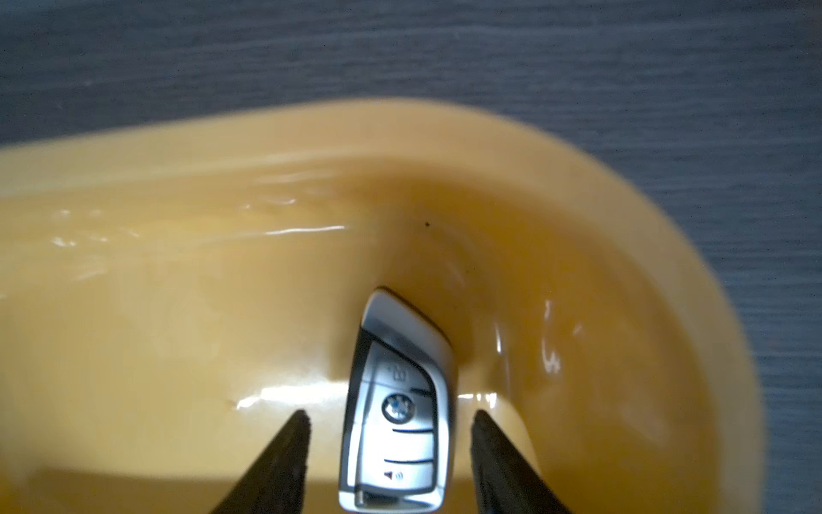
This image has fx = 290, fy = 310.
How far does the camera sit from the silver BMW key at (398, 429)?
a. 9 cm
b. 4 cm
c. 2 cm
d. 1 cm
a. 9 cm
